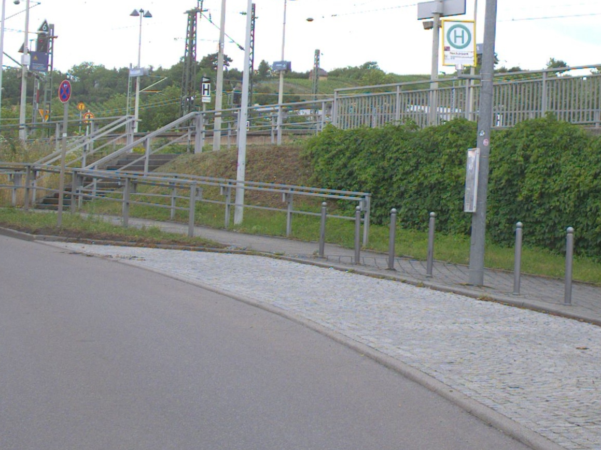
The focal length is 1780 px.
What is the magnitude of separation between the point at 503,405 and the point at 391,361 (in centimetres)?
276

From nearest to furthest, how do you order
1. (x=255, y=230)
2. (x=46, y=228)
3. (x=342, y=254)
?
1. (x=342, y=254)
2. (x=46, y=228)
3. (x=255, y=230)

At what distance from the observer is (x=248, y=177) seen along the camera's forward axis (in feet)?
132

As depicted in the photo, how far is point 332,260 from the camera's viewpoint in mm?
27598

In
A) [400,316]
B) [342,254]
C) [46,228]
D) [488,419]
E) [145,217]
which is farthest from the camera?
[145,217]

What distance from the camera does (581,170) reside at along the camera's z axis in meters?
32.7

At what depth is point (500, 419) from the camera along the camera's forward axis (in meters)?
10.8

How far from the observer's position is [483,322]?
57.7ft

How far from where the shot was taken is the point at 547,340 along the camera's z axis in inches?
628

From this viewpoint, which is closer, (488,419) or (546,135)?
(488,419)

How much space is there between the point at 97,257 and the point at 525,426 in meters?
17.9

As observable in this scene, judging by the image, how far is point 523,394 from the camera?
12163 mm

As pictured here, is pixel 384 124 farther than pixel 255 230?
Yes

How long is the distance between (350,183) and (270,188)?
1.86m

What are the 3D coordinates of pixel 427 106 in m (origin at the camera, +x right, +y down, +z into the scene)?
(2.71, -2.50, 37.83)

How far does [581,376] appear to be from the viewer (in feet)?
43.3

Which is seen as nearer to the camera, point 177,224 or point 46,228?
point 46,228

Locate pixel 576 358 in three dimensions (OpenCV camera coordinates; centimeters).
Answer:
(224, 108, 1443)

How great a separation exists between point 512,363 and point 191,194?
25.4 metres

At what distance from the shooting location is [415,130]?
37541mm

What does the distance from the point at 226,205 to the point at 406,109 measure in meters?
4.47

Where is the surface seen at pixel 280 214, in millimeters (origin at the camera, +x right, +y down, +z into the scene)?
(-414, -235, 37824)

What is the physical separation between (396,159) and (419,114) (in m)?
1.26
